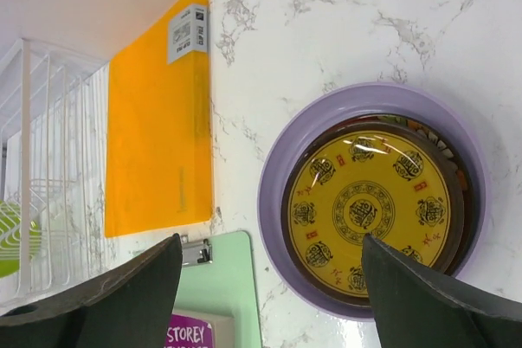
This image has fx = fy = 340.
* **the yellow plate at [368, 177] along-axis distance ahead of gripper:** 11.8 cm
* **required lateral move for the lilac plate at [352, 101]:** Right
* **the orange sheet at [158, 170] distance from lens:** 46.8 cm
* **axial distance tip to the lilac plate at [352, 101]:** 17.8 cm
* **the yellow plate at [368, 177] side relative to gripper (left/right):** Right
